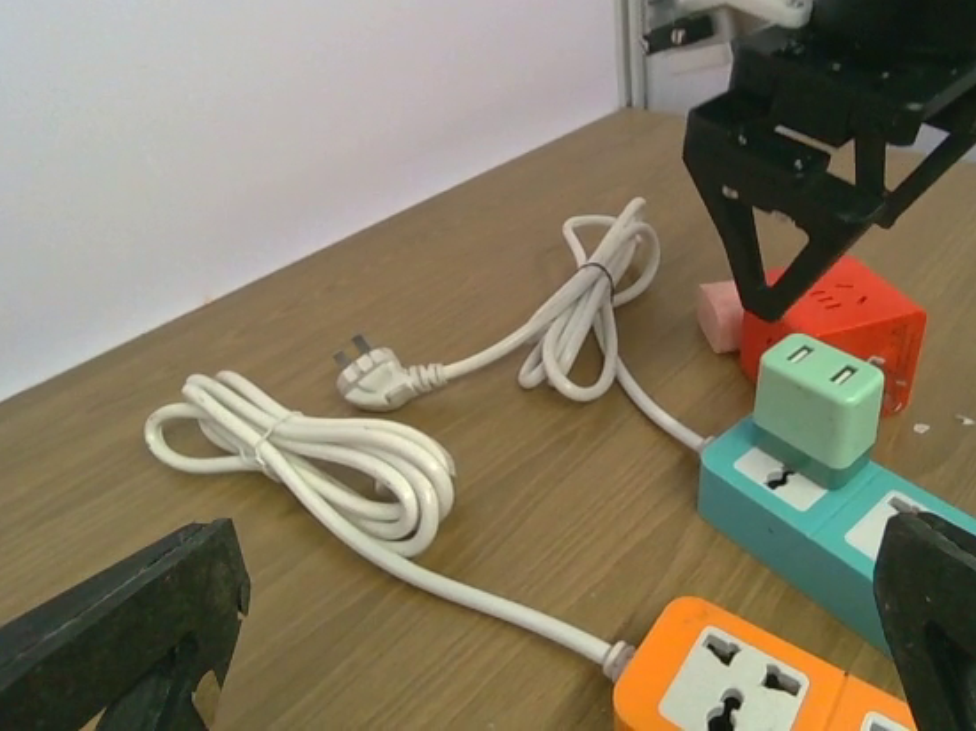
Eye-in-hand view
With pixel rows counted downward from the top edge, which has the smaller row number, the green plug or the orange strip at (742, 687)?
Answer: the green plug
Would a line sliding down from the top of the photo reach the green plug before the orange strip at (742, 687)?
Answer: yes
